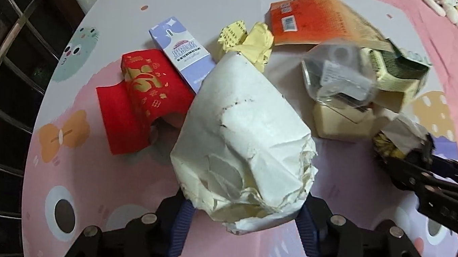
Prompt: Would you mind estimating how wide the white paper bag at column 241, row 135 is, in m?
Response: 0.067

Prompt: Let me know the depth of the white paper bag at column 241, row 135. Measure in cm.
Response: 8.2

